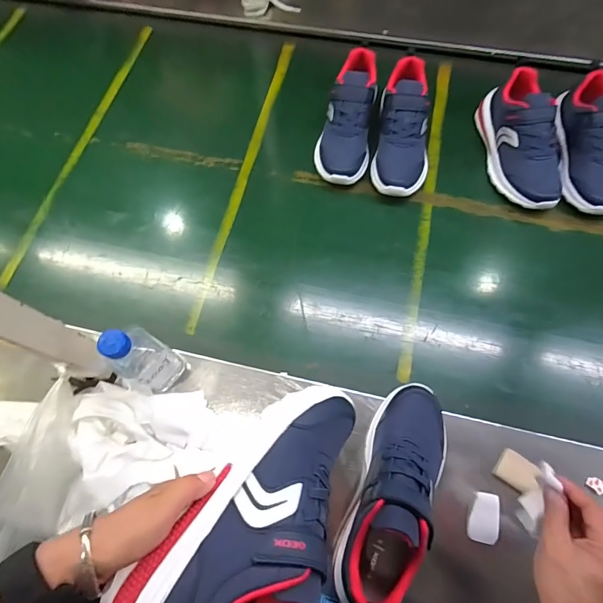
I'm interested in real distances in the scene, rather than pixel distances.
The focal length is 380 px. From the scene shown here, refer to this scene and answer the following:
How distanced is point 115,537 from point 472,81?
91.0 cm

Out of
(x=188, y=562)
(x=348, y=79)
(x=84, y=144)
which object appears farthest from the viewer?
(x=84, y=144)

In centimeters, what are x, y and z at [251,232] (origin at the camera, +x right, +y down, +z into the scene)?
(-9.0, -12.5, 68.3)

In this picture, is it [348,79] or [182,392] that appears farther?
[348,79]

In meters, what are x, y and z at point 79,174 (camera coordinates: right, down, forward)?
(-0.432, -0.246, 0.737)

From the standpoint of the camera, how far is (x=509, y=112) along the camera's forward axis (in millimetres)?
659

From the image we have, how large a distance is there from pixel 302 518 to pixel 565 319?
0.526 meters

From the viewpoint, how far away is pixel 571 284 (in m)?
0.615

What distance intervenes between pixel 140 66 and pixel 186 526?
1230mm

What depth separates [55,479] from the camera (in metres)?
0.483

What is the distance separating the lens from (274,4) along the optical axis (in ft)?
2.775

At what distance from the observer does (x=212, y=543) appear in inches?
11.25

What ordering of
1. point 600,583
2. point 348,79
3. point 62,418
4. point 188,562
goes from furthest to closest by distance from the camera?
point 348,79, point 62,418, point 600,583, point 188,562

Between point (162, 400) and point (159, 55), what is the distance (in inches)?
41.31

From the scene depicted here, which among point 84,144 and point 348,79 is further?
point 84,144

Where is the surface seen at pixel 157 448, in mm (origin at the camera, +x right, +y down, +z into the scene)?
(-197, 201, 520)

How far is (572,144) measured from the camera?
0.674m

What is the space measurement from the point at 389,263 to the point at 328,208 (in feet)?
0.508

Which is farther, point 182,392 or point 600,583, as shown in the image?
point 182,392

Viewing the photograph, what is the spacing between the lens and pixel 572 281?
0.617 metres

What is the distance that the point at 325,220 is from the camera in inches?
27.30

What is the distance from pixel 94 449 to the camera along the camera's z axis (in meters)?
0.497

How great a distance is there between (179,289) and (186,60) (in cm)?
86.4
